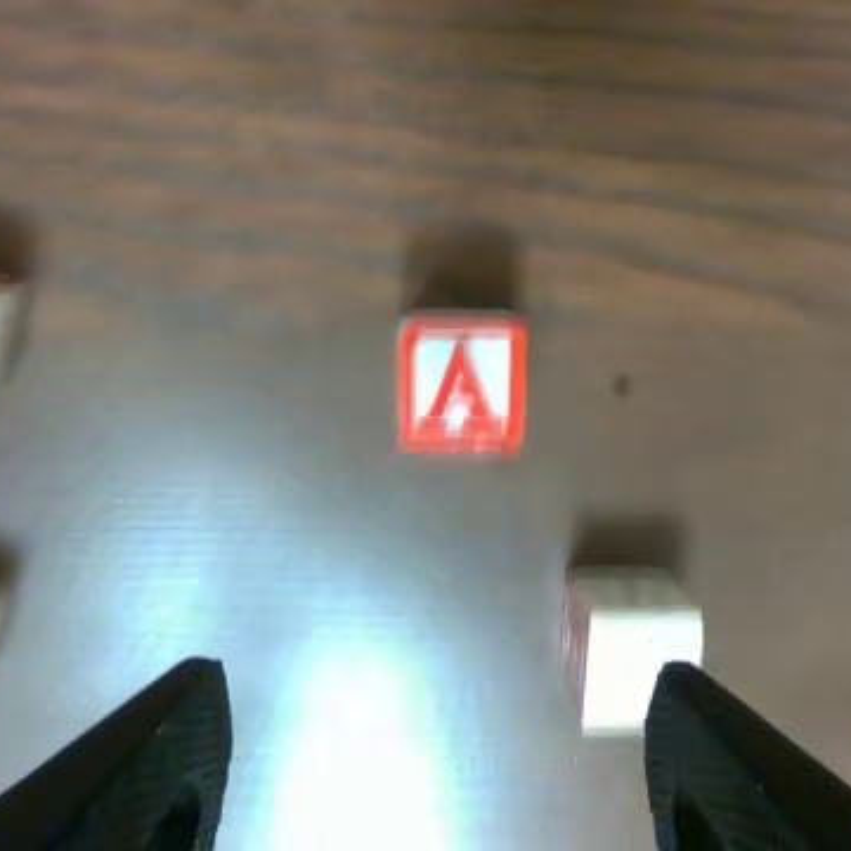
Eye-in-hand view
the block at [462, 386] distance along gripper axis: 10 centimeters
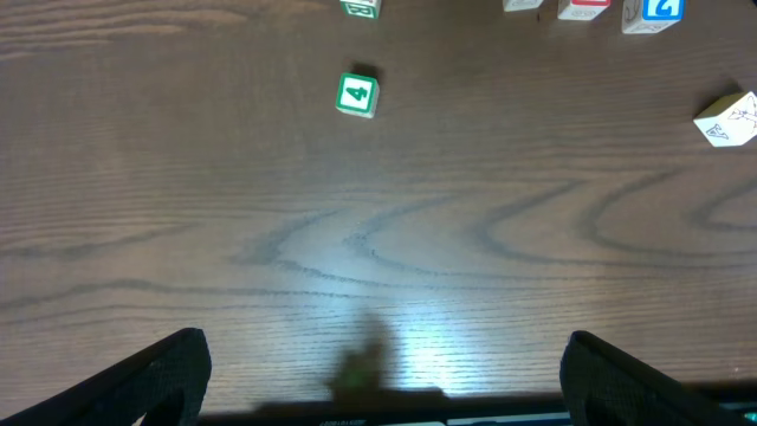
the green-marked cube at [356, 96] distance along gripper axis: 26 centimeters
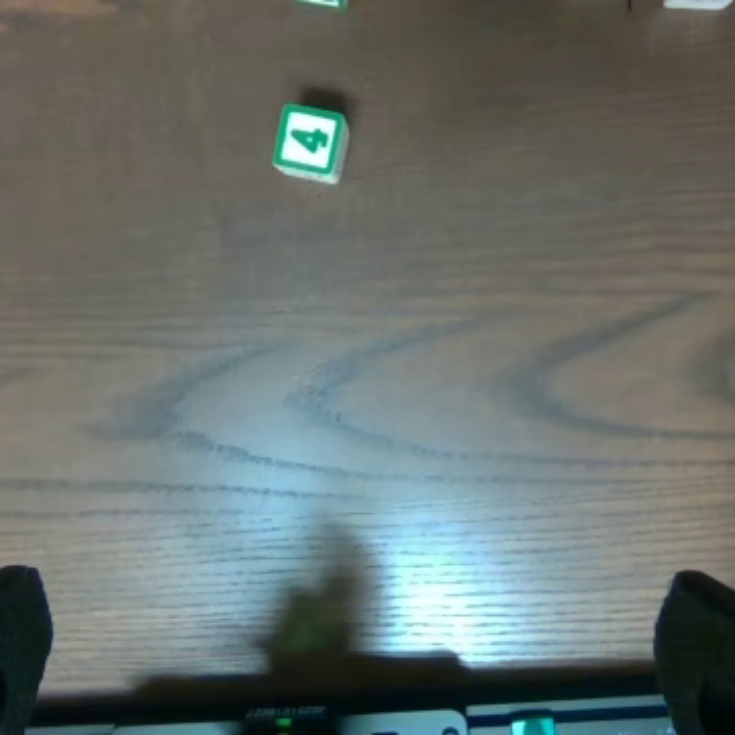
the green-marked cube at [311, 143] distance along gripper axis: 26 centimeters
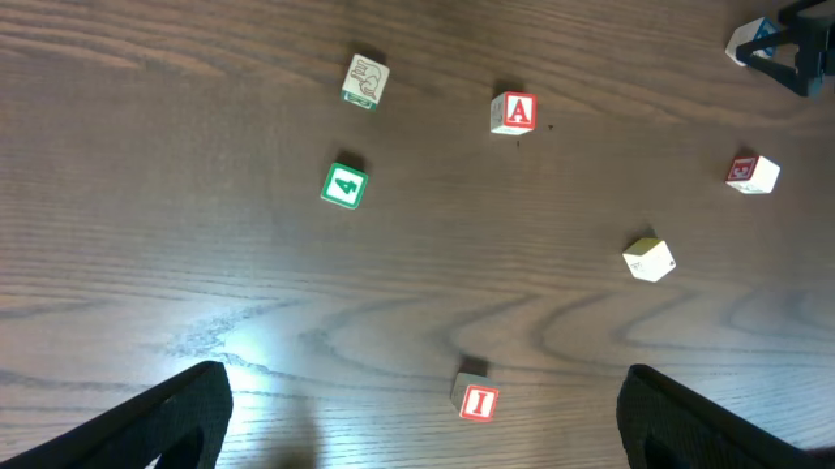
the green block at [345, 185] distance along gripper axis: 25 centimeters
